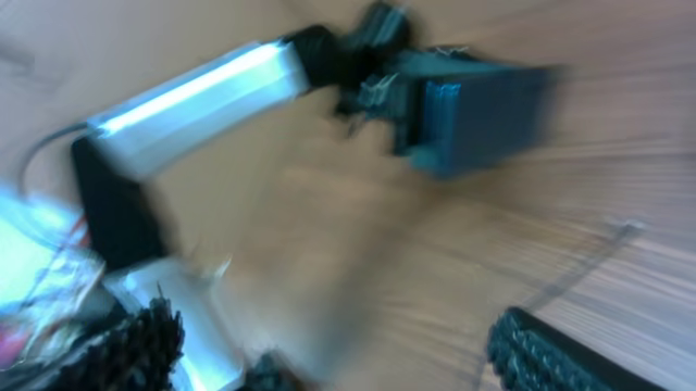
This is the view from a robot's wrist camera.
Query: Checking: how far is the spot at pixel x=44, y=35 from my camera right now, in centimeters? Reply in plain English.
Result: The range from the camera to the spot at pixel x=44, y=35 is 75.3 centimeters.
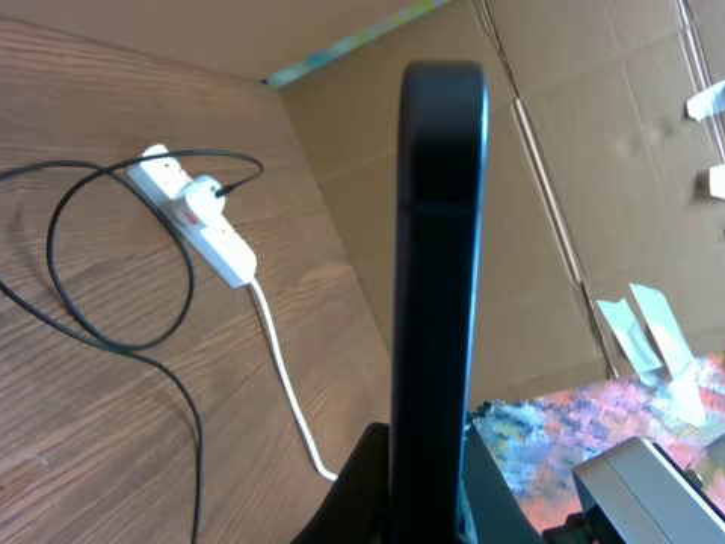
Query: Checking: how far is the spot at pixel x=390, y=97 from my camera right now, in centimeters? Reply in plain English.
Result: The range from the camera to the spot at pixel x=390, y=97 is 98.1 centimeters.
